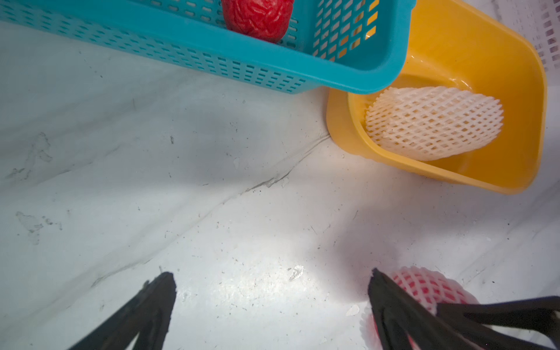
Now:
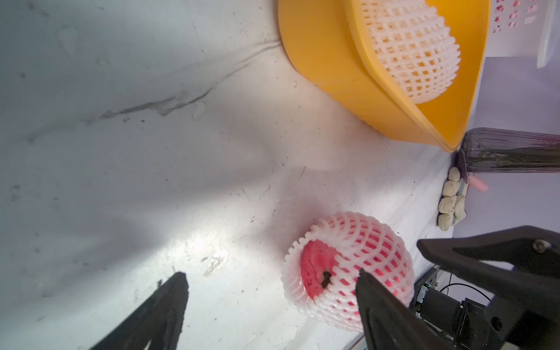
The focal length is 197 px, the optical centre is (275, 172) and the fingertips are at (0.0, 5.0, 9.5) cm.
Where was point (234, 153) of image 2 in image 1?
[304, 204]
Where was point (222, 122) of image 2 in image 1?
[297, 186]
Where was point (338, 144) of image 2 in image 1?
[387, 192]
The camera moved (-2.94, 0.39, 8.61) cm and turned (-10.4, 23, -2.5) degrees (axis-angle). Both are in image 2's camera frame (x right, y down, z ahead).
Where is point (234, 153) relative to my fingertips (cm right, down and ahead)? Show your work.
Match in image 1: (304, 204)
Lens distortion: small, but non-square pixels can throw off triangulation
Estimated depth ≈ 13.0 cm
Right of the camera = (x − centre x) × depth / focal length = (234 − 275) × 13.0 / 197 = -2.7 cm
Down from the camera = (y − centre y) × depth / focal length = (153 − 172) × 13.0 / 197 = -1.3 cm
From the fingertips = (right, down, depth) − fingertips = (-2.7, -1.3, 13.0) − (0.0, 5.0, 9.5) = (-2.7, -6.3, 3.5) cm
Between the fingers? no
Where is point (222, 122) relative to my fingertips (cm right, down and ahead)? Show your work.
Match in image 1: (297, 186)
Lens distortion: small, but non-square pixels can throw off triangulation
Estimated depth ≈ 12.3 cm
Right of the camera = (x − centre x) × depth / focal length = (222 − 275) × 12.3 / 197 = -3.3 cm
Down from the camera = (y − centre y) × depth / focal length = (122 − 172) × 12.3 / 197 = -3.1 cm
From the fingertips = (right, down, depth) − fingertips = (-3.3, -3.1, 12.3) − (0.0, 5.0, 9.5) = (-3.3, -8.1, 2.8) cm
Between the fingers? no
